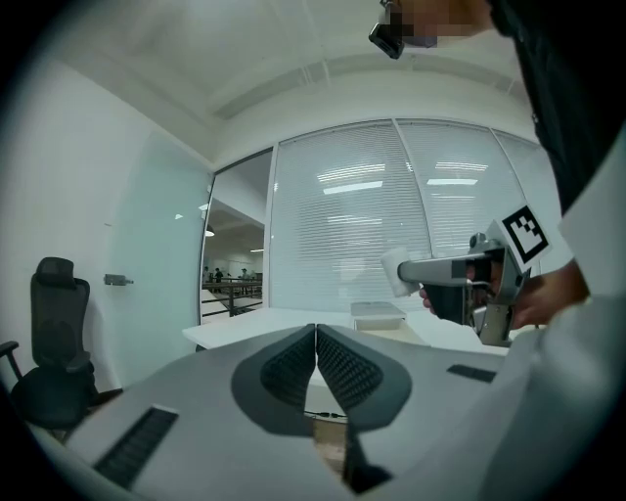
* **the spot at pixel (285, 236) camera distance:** 41 in.
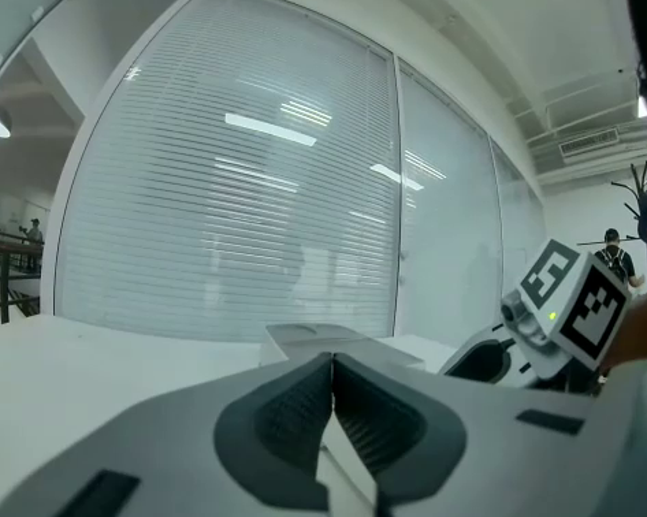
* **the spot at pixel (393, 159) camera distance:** 31 in.
